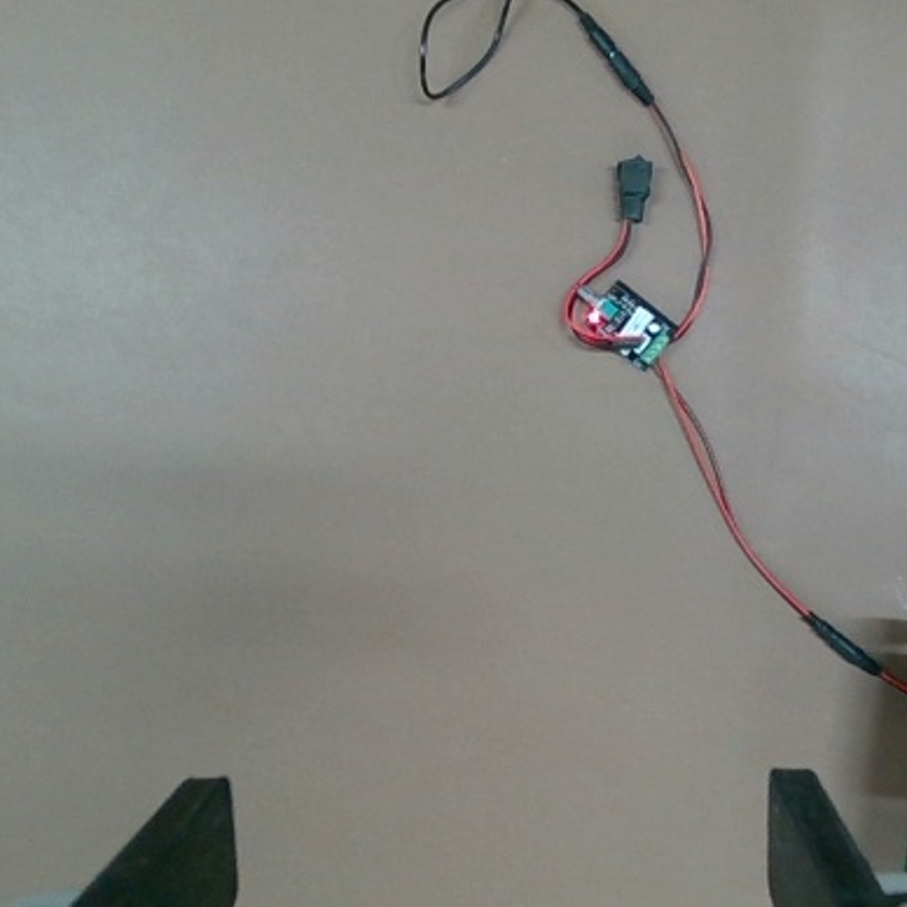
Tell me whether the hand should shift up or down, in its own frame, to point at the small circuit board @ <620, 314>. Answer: up
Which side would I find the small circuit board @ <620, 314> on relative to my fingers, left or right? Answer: right
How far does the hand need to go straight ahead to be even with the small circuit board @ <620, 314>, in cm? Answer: 40.7
